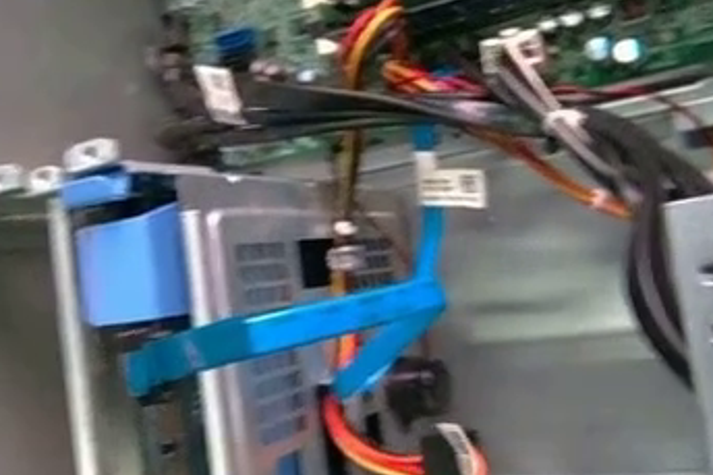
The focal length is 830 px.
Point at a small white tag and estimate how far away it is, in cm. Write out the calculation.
Location: (216, 81)
Opposite edges: (211, 66), (230, 123)
Size in the image = √((230 - 211)² + (123 - 66)²) = 60 px
Real size ≈ 2.1 cm
Distance from the camera = focal length × real size / size in the image = 830 × 2.1 / 60 = 29.1 cm
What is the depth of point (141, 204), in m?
0.22
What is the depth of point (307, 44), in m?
0.35
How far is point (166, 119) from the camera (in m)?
0.37
